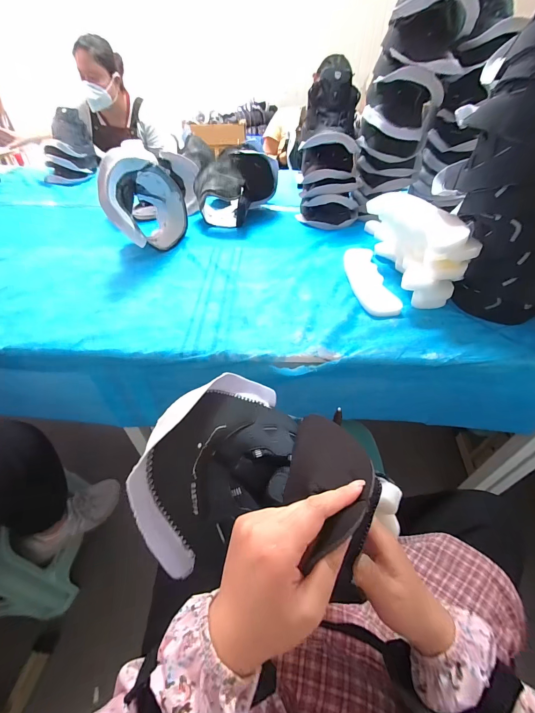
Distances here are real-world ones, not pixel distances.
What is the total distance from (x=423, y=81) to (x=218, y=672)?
1057 millimetres

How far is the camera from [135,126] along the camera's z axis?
1.50 m

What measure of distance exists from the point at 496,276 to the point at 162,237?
771mm

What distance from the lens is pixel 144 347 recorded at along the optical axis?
55.5 centimetres

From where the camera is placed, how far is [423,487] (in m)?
1.52

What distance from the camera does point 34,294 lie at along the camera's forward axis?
0.66 meters

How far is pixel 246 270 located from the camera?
2.458 feet

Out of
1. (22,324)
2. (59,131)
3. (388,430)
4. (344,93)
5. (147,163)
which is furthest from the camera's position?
(388,430)

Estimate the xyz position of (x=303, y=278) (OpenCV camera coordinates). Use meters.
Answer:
(0.084, -0.182, 0.718)

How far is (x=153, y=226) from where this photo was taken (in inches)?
34.80

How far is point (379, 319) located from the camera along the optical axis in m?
0.62

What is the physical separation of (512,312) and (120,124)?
1815 mm

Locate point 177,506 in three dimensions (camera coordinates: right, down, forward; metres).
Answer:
(-0.085, 0.142, 0.290)

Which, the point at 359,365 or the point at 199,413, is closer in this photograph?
the point at 199,413

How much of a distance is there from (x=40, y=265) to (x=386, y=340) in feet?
2.73

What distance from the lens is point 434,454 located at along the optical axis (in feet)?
4.84

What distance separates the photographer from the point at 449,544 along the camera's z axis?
0.47 meters

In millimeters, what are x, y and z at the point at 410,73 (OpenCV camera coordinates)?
(329, -654, 712)

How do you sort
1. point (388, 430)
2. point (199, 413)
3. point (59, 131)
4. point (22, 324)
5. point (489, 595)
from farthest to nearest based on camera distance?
point (388, 430), point (59, 131), point (22, 324), point (489, 595), point (199, 413)

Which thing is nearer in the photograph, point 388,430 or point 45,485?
point 45,485

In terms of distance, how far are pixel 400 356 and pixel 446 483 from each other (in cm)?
122.5

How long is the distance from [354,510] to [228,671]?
0.13m

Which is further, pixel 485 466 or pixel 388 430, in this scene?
pixel 388 430
